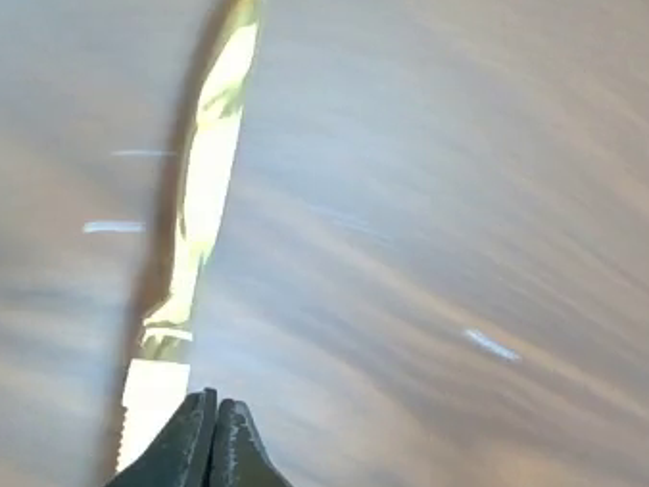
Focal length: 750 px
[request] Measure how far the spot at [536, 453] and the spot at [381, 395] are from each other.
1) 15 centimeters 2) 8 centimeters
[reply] 2
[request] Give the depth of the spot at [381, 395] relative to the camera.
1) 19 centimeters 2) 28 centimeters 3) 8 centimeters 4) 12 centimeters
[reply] 2
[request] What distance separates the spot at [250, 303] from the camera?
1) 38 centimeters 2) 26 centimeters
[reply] 2
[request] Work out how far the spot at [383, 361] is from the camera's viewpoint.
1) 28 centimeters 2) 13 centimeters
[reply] 1
